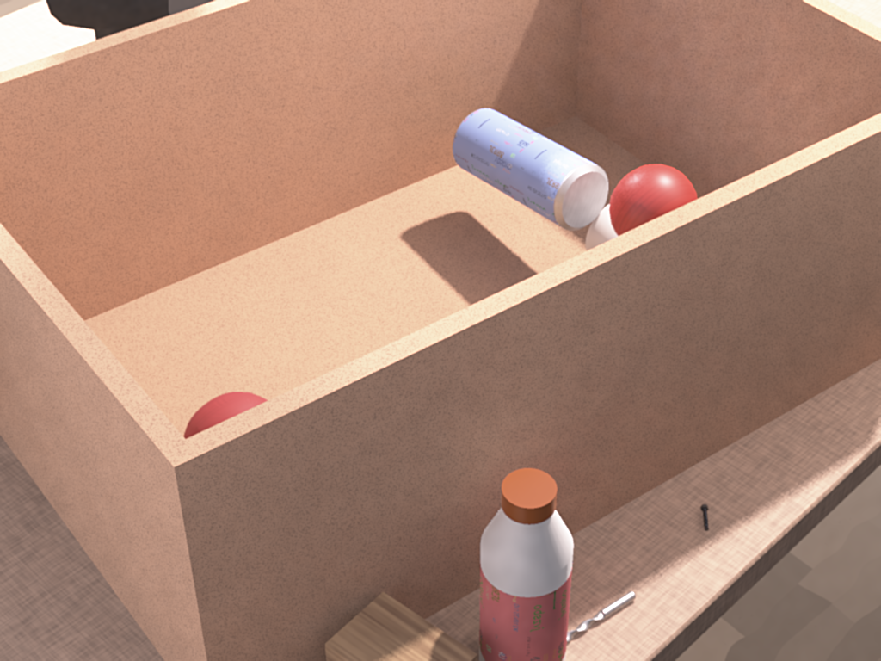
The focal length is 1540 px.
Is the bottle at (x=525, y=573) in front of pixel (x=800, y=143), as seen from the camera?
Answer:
Yep.
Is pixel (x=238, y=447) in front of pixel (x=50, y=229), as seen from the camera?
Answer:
Yep.
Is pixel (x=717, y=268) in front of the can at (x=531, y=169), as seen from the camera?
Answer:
Yep.
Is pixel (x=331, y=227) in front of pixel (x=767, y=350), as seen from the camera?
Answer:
Nope.
